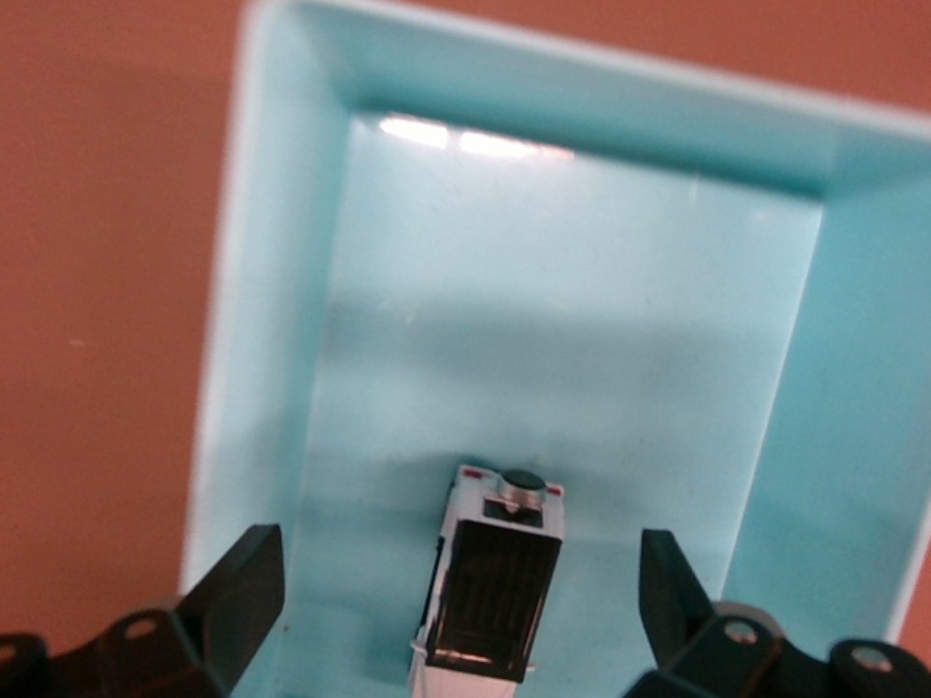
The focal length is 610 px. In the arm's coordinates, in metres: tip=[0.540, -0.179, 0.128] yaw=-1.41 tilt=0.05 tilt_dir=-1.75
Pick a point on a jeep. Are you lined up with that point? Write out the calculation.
Jeep: pixel (491, 588)
Going straight down, the gripper lands at: (469, 410)
Gap right in the picture ≈ 0.008 m
Gap up in the picture ≈ -0.062 m
Picture right, in the arm's axes = (cos(yaw), sin(yaw)) = (cos(-1.41), sin(-1.41)) = (0.160, -0.987)
Picture up, in the arm's axes = (-sin(yaw), cos(yaw)) = (0.987, 0.160)
Move = gap right × picture right + gap up × picture up = 0.008 × (0.160, -0.987) + (-0.062) × (0.987, 0.160) = (-0.060, -0.018) m
Goal = tip + move = (0.540, -0.179) + (-0.060, -0.018) = (0.480, -0.197) m
Length of the move = √((-0.060)² + (-0.018)²) = 0.063 m
Lined up (within 0.02 m)? 0.063 ≥ 0.02, so no
